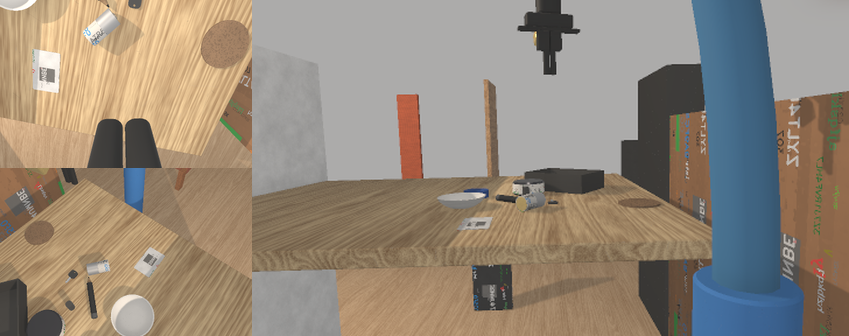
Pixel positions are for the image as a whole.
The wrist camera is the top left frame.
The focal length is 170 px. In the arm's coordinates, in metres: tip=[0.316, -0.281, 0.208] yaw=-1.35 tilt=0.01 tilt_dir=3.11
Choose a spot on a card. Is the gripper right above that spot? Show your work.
Card: pixel (46, 71)
Spot straight below the gripper: (123, 47)
Gap right in the picture: about -0.158 m
Gap up in the picture: about -0.045 m
Picture right, in the arm's axes = (cos(yaw), sin(yaw)) = (cos(-1.35), sin(-1.35)) = (0.219, -0.976)
Picture up, in the arm's axes = (-sin(yaw), cos(yaw)) = (0.976, 0.219)
Move = gap right * picture right + gap up * picture up = -0.158 * (0.219, -0.976) + (-0.045) * (0.976, 0.219) = (-0.079, 0.144) m
New position = tip + move = (0.316, -0.281) + (-0.079, 0.144) = (0.237, -0.137) m
Distance to move = sqrt((-0.079)^2 + 0.144^2) = 0.164 m
Lined up (within 0.02 m)? 0.164 >= 0.02, so no
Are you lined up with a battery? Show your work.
Battery: pixel (101, 27)
Spot straight below the gripper: (123, 47)
Gap right in the picture: about -0.036 m
Gap up in the picture: about 0.039 m
Picture right, in the arm's axes = (cos(yaw), sin(yaw)) = (cos(-1.35), sin(-1.35)) = (0.219, -0.976)
Picture up, in the arm's axes = (-sin(yaw), cos(yaw)) = (0.976, 0.219)
Move = gap right * picture right + gap up * picture up = -0.036 * (0.219, -0.976) + 0.039 * (0.976, 0.219) = (0.030, 0.044) m
New position = tip + move = (0.316, -0.281) + (0.030, 0.044) = (0.346, -0.237) m
Distance to move = sqrt(0.030^2 + 0.044^2) = 0.053 m
Lined up (within 0.02 m)? 0.053 >= 0.02, so no
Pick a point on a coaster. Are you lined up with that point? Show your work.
Coaster: pixel (225, 44)
Spot straight below the gripper: (123, 47)
Gap right in the picture: about 0.198 m
Gap up in the picture: about 0.006 m
Picture right, in the arm's axes = (cos(yaw), sin(yaw)) = (cos(-1.35), sin(-1.35)) = (0.219, -0.976)
Picture up, in the arm's axes = (-sin(yaw), cos(yaw)) = (0.976, 0.219)
Move = gap right * picture right + gap up * picture up = 0.198 * (0.219, -0.976) + 0.006 * (0.976, 0.219) = (0.049, -0.192) m
New position = tip + move = (0.316, -0.281) + (0.049, -0.192) = (0.365, -0.473) m
Distance to move = sqrt(0.049^2 + (-0.192)^2) = 0.198 m
Lined up (within 0.02 m)? 0.198 >= 0.02, so no
